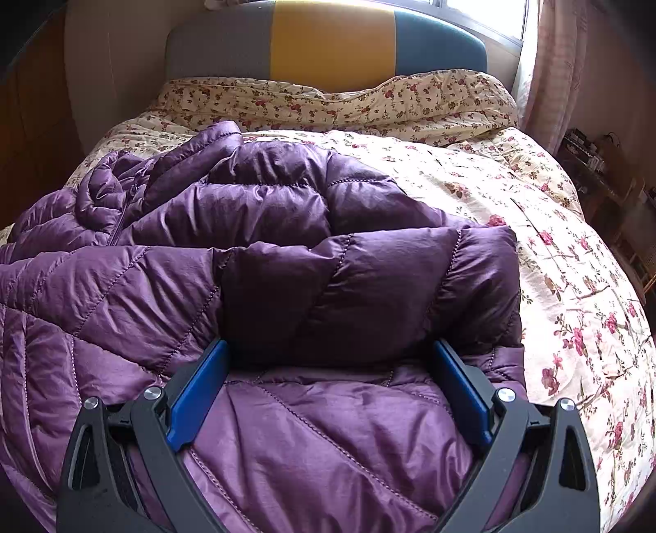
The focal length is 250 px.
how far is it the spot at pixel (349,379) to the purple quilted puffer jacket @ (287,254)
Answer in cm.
Roughly 5.3 cm in a straight line.

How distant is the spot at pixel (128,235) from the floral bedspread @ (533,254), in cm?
29.5 cm or so.

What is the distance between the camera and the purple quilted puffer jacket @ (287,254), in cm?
About 9.1 cm.

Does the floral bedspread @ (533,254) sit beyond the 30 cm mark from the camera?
No

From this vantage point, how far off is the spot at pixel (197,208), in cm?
Roughly 12.4 cm from the viewpoint.

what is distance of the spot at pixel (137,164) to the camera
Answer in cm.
Depth: 17.9 cm.

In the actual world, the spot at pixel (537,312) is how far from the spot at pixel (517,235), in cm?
Around 7.2 cm, point to point.

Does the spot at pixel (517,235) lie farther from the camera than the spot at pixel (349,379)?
Yes

